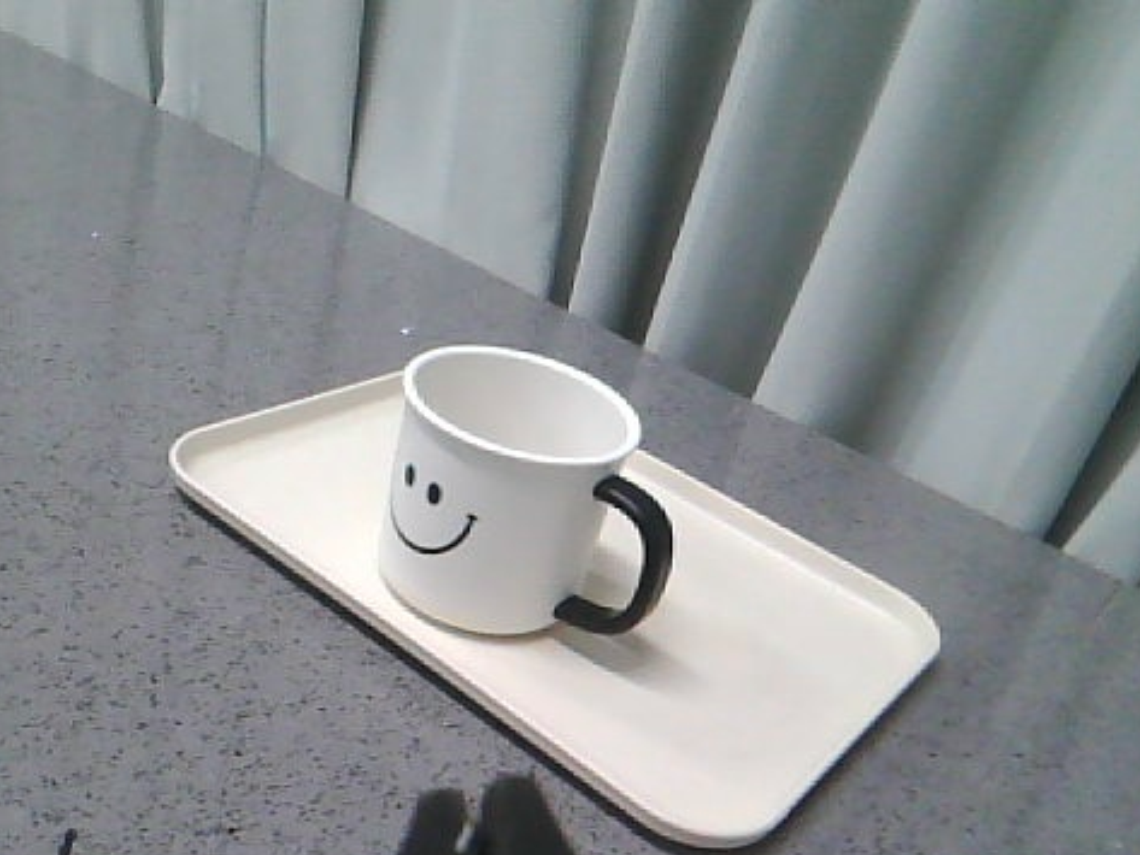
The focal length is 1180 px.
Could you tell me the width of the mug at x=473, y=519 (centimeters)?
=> Maybe 10.4 centimeters.
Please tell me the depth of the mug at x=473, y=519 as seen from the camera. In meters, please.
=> Looks like 0.436 meters.
